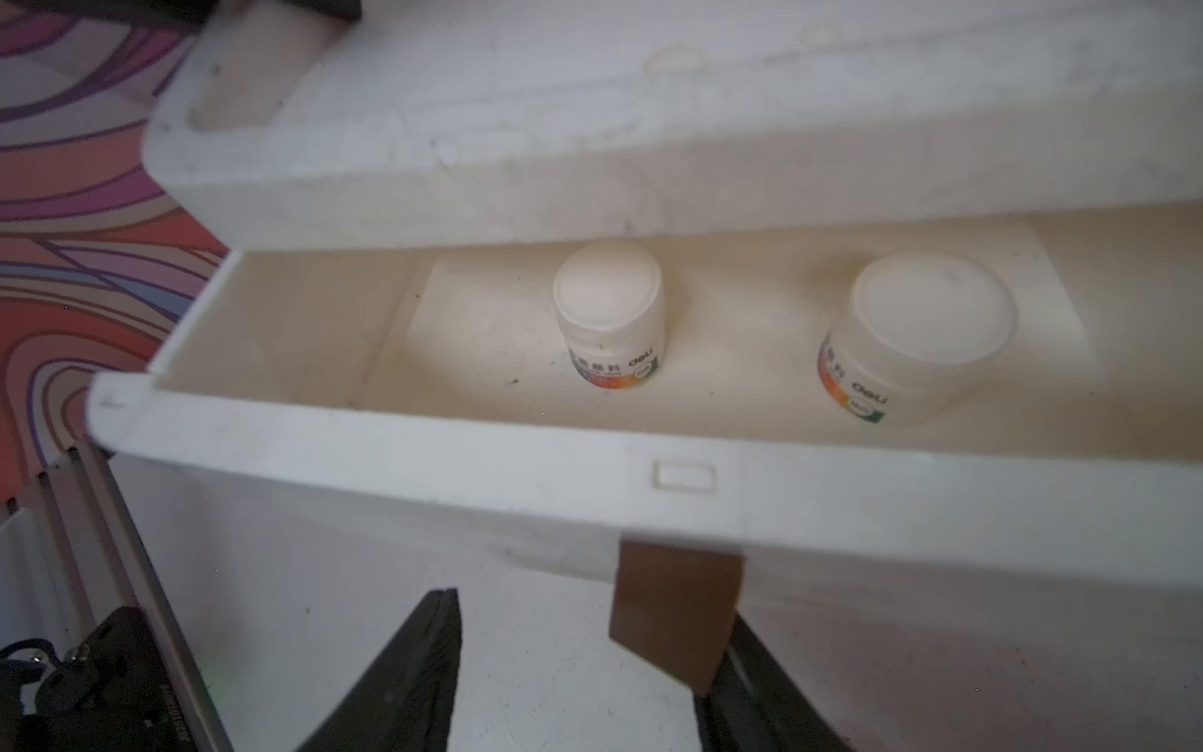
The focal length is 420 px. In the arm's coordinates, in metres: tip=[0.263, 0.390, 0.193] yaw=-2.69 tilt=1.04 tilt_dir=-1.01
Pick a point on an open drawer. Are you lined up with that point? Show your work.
Open drawer: at (455, 468)
Going straight down, the gripper lands at: (639, 647)
Gap right in the picture ≈ -0.020 m
Gap up in the picture ≈ 0.021 m
Picture right, in the arm's axes = (cos(yaw), sin(yaw)) = (cos(-2.69), sin(-2.69)) = (-0.900, -0.436)
Picture up, in the arm's axes = (-sin(yaw), cos(yaw)) = (0.436, -0.900)
Move = gap right * picture right + gap up * picture up = -0.020 * (-0.900, -0.436) + 0.021 * (0.436, -0.900) = (0.027, -0.010) m
Target = tip + move = (0.263, 0.390) + (0.027, -0.010) = (0.290, 0.380) m
Distance to move = sqrt(0.027^2 + (-0.010)^2) = 0.029 m
Lined up (within 0.02 m)? 0.029 >= 0.02, so no
